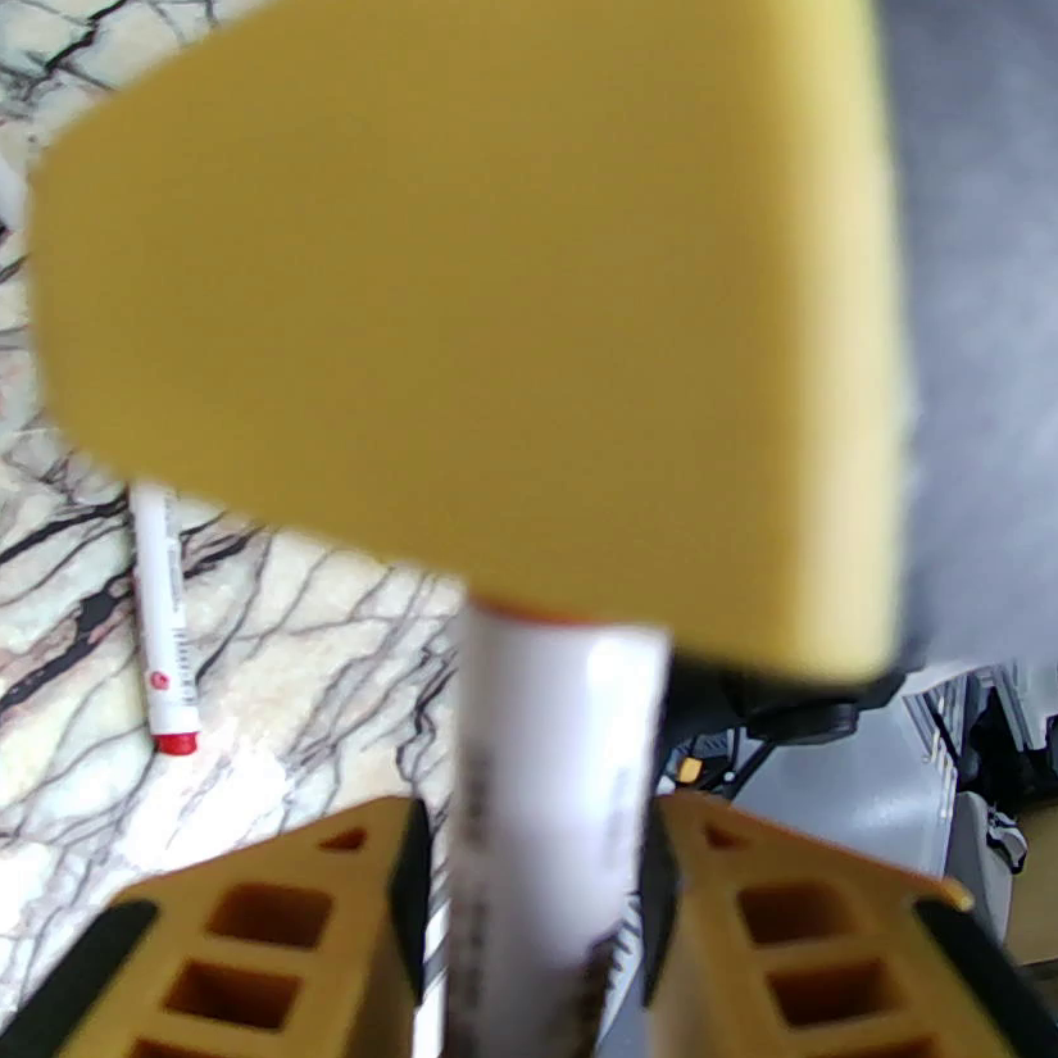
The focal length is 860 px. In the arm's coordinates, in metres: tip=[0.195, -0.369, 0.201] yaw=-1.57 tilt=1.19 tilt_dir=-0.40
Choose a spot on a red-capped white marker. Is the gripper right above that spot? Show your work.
Red-capped white marker: at (166, 621)
Where the gripper would land: (495, 798)
Offset right in the picture ≈ 0.028 m, ignoring height (the point only appears left of the landing spot because of the viewpoint)
Offset up in the picture ≈ 0.063 m
Picture right, in the arm's axes = (cos(yaw), sin(yaw)) = (cos(-1.57), sin(-1.57)) = (0.001, -1.000)
Picture up, in the arm's axes = (-sin(yaw), cos(yaw)) = (1.000, 0.001)
Move = offset right × picture right + offset up × picture up = 0.028 × (0.001, -1.000) + 0.063 × (1.000, 0.001) = (0.063, -0.028) m
New position = tip + move = (0.195, -0.369) + (0.063, -0.028) = (0.258, -0.397) m
Distance to move = √(0.063² + (-0.028)²) = 0.069 m
Lined up (within 0.02 m)? 0.069 ≥ 0.02, so no
